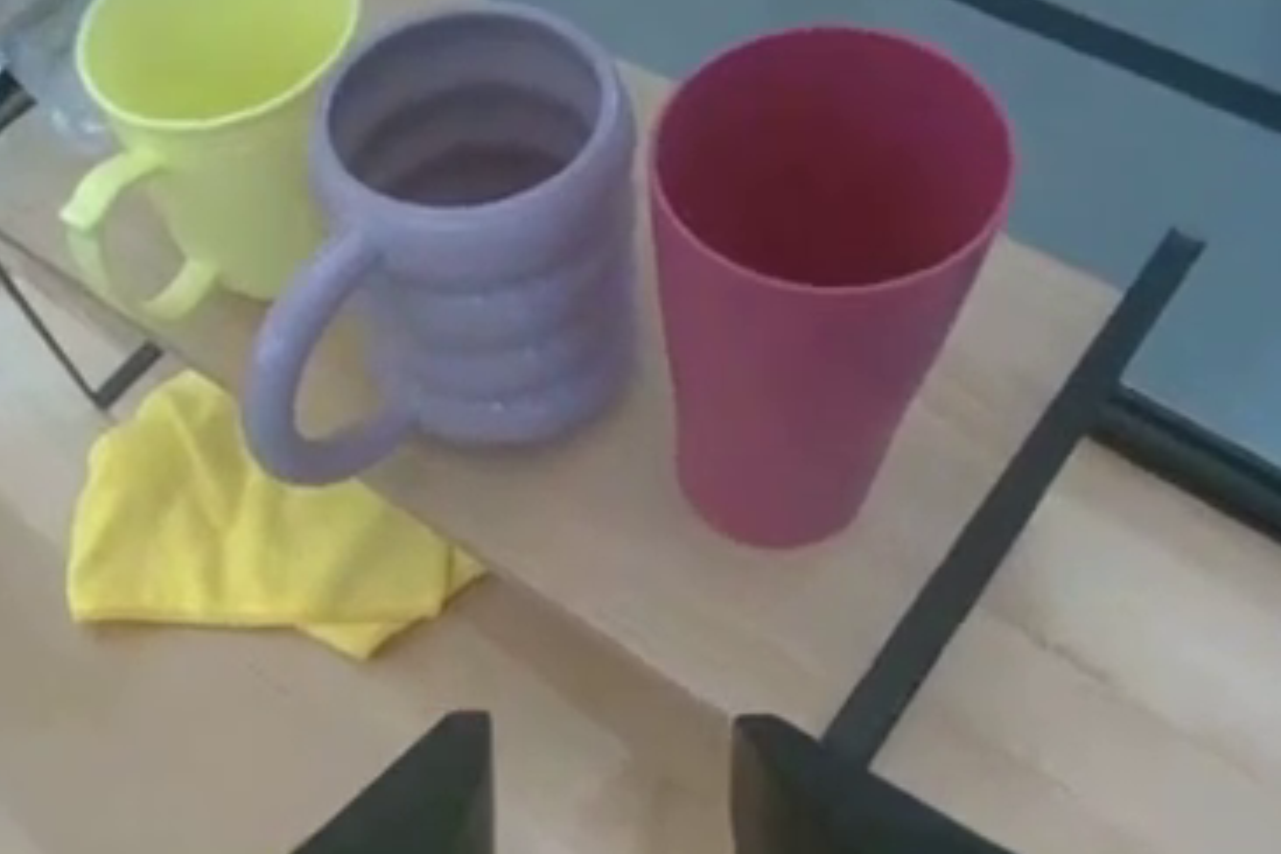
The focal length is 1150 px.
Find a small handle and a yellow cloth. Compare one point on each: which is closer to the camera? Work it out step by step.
Small handle: pixel (309, 460), depth ≈ 32.2 cm
Yellow cloth: pixel (208, 544), depth ≈ 51.8 cm
Comparison: 32.2 < 51.8
Closer to the camera: small handle
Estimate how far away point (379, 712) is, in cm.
49.3
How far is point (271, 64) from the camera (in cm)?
37.1
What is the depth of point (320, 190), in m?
0.289
